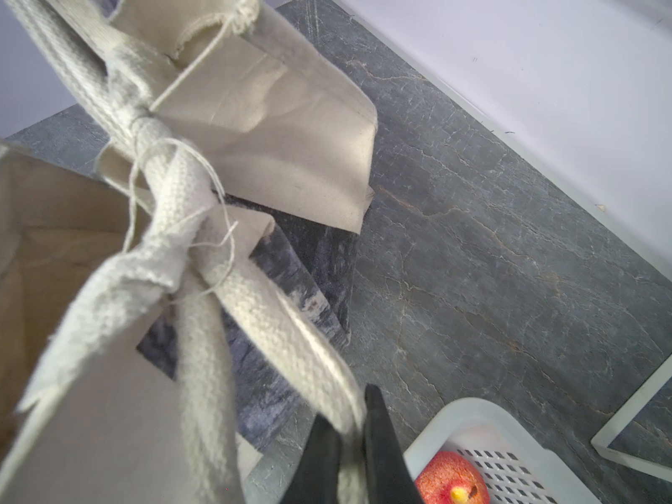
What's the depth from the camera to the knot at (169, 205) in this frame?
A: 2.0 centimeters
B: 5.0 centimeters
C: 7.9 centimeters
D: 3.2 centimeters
C
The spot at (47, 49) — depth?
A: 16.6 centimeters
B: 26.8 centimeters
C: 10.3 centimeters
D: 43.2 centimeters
C
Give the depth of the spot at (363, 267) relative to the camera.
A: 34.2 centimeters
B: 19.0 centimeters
A
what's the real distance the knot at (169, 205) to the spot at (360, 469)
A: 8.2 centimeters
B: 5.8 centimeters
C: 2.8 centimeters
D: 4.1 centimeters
A
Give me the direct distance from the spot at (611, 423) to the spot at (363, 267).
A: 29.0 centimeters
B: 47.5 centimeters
A
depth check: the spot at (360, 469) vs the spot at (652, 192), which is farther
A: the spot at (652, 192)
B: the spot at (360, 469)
A
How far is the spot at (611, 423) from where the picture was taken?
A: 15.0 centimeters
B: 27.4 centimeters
B
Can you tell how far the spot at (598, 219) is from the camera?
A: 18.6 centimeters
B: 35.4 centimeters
B
